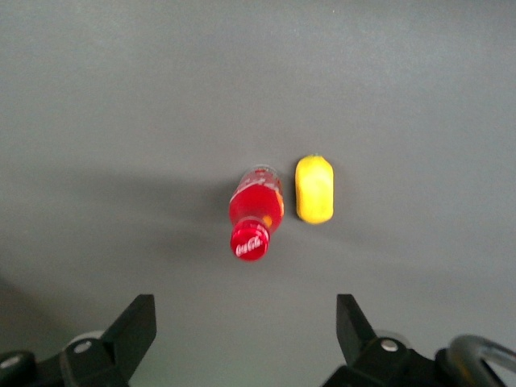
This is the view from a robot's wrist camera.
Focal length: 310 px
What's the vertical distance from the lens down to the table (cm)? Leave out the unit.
38.6
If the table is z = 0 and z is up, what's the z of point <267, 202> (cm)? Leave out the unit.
12.7
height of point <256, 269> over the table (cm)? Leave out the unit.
0.0
